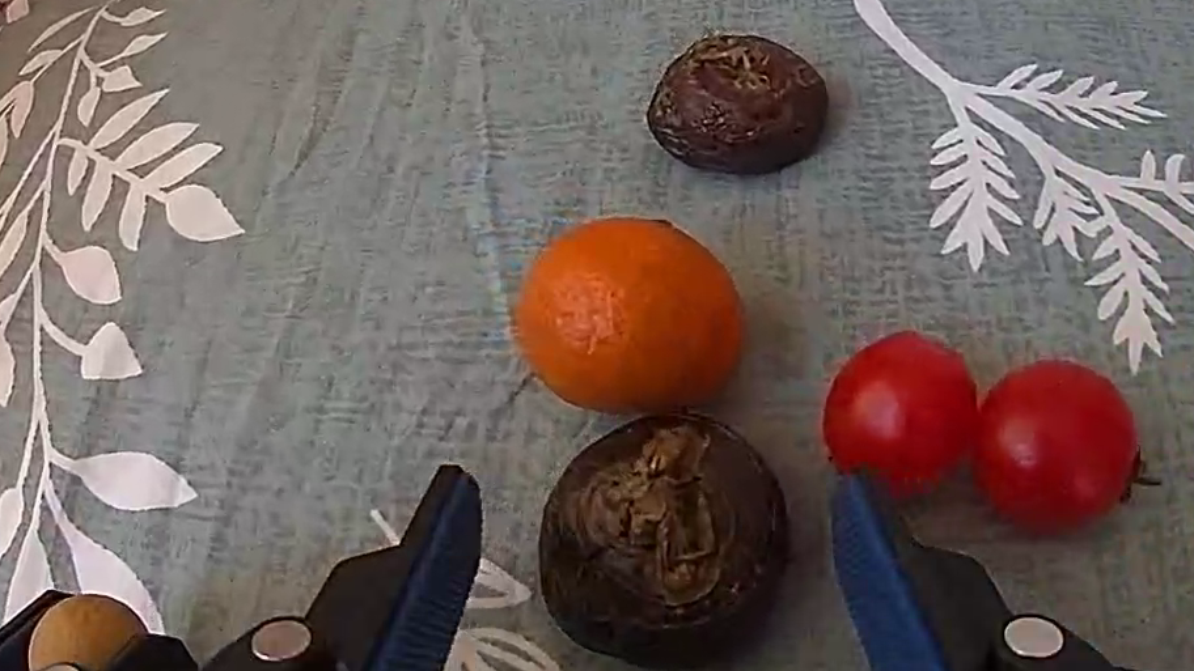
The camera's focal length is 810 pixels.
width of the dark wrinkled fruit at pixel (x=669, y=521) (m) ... 0.039
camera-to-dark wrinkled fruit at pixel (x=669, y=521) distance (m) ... 0.114
